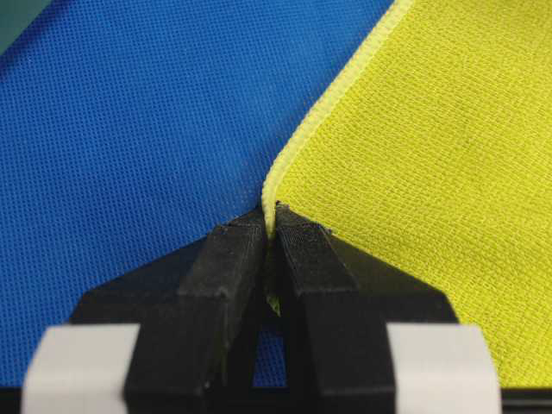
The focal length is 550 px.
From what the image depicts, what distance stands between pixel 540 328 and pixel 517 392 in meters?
0.011

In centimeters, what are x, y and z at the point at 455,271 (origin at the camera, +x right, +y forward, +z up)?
(3.6, 10.5, -1.3)

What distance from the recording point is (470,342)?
0.088m

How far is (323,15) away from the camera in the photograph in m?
0.165

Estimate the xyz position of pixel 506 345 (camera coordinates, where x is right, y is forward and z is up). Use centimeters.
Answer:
(3.9, 8.8, -2.3)

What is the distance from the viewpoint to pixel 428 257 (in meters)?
0.115

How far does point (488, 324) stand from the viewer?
3.48 inches

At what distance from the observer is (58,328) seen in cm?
9.1

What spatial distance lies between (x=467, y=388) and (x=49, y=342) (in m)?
0.066

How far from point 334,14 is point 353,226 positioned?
64mm

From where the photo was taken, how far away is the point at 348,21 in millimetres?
165

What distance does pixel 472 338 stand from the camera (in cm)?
8.9

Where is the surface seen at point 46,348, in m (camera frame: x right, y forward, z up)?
(-0.036, 0.089, -0.024)

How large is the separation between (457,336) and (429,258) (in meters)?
0.029

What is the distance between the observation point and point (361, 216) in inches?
6.12

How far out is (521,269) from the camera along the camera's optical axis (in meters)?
0.149
